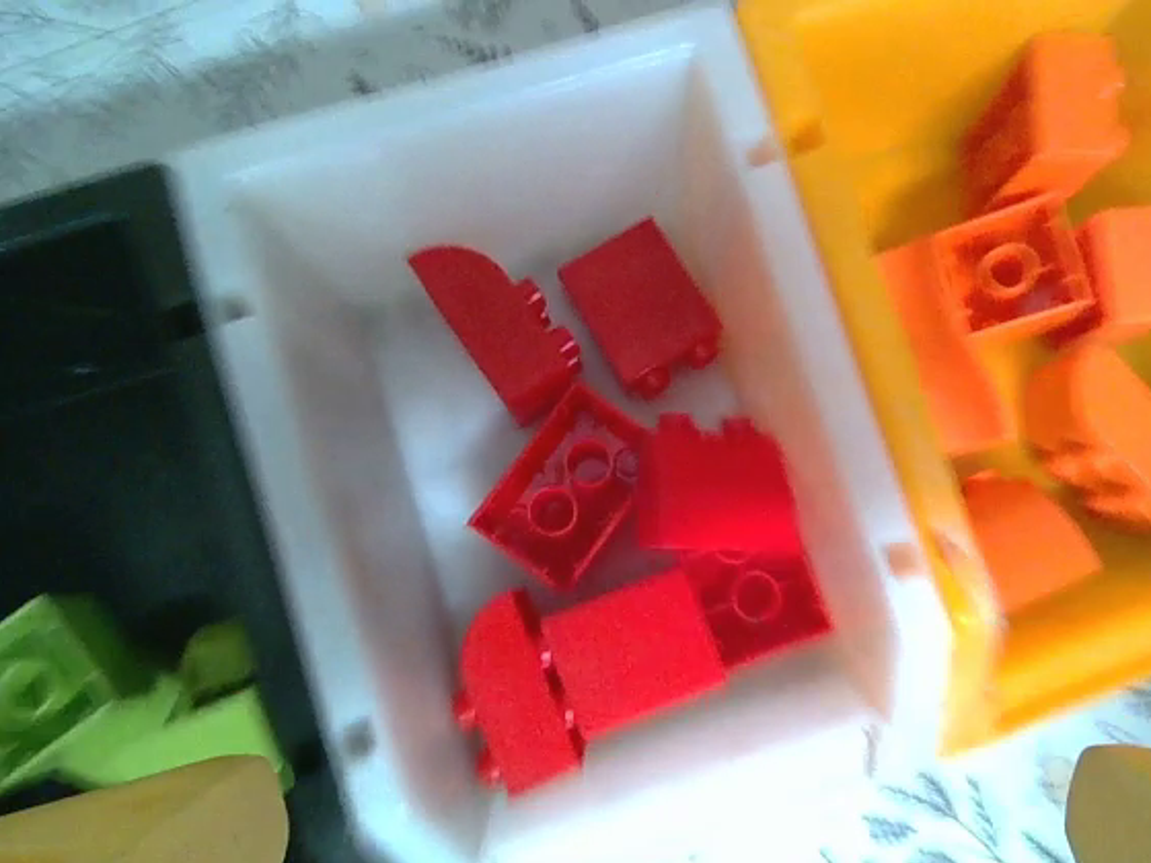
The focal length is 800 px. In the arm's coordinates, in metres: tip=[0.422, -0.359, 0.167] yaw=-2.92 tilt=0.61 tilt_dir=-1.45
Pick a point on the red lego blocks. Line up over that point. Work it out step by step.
Red lego blocks: pixel (611, 518)
Going straight down, the gripper lands at: (647, 703)
Gap right in the picture ≈ -0.008 m
Gap up in the picture ≈ 0.046 m
Picture right, in the arm's axes = (cos(yaw), sin(yaw)) = (cos(-2.92), sin(-2.92)) = (-0.976, -0.220)
Picture up, in the arm's axes = (-sin(yaw), cos(yaw)) = (0.220, -0.976)
Move = gap right × picture right + gap up × picture up = -0.008 × (-0.976, -0.220) + 0.046 × (0.220, -0.976) = (0.018, -0.043) m
Target = tip + move = (0.422, -0.359) + (0.018, -0.043) = (0.440, -0.402) m
Distance to move = √(0.018² + (-0.043)²) = 0.047 m
Lined up before moving (within 0.02 m)? 0.047 ≥ 0.02, so no
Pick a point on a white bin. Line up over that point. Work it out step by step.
White bin: pixel (276, 442)
Going straight down, the gripper lands at: (647, 703)
Gap right in the picture ≈ -0.073 m
Gap up in the picture ≈ 0.054 m
Picture right, in the arm's axes = (cos(yaw), sin(yaw)) = (cos(-2.92), sin(-2.92)) = (-0.976, -0.220)
Picture up, in the arm's axes = (-sin(yaw), cos(yaw)) = (0.220, -0.976)
Move = gap right × picture right + gap up × picture up = -0.073 × (-0.976, -0.220) + 0.054 × (0.220, -0.976) = (0.083, -0.037) m
Target = tip + move = (0.422, -0.359) + (0.083, -0.037) = (0.505, -0.396) m
Distance to move = √(0.083² + (-0.037)²) = 0.091 m
Lined up before moving (within 0.02 m)? 0.091 ≥ 0.02, so no
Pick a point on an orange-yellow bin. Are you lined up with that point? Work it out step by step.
Orange-yellow bin: pixel (862, 124)
Going straight down, the gripper lands at: (647, 703)
Gap right in the picture ≈ 0.059 m
Gap up in the picture ≈ 0.150 m
Picture right, in the arm's axes = (cos(yaw), sin(yaw)) = (cos(-2.92), sin(-2.92)) = (-0.976, -0.220)
Picture up, in the arm's axes = (-sin(yaw), cos(yaw)) = (0.220, -0.976)
Move = gap right × picture right + gap up × picture up = 0.059 × (-0.976, -0.220) + 0.150 × (0.220, -0.976) = (-0.025, -0.159) m
Target = tip + move = (0.422, -0.359) + (-0.025, -0.159) = (0.397, -0.518) m
Distance to move = √((-0.025)² + (-0.159)²) = 0.161 m
Lined up (within 0.02 m)? 0.161 ≥ 0.02, so no
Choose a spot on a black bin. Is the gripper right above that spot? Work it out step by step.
Black bin: pixel (91, 411)
Going straight down, the gripper lands at: (647, 703)
Gap right in the picture ≈ -0.156 m
Gap up in the picture ≈ 0.080 m
Picture right, in the arm's axes = (cos(yaw), sin(yaw)) = (cos(-2.92), sin(-2.92)) = (-0.976, -0.220)
Picture up, in the arm's axes = (-sin(yaw), cos(yaw)) = (0.220, -0.976)
Move = gap right × picture right + gap up × picture up = -0.156 × (-0.976, -0.220) + 0.080 × (0.220, -0.976) = (0.170, -0.044) m
Target = tip + move = (0.422, -0.359) + (0.170, -0.044) = (0.592, -0.403) m
Distance to move = √(0.170² + (-0.044)²) = 0.176 m
Lined up (within 0.02 m)? 0.176 ≥ 0.02, so no
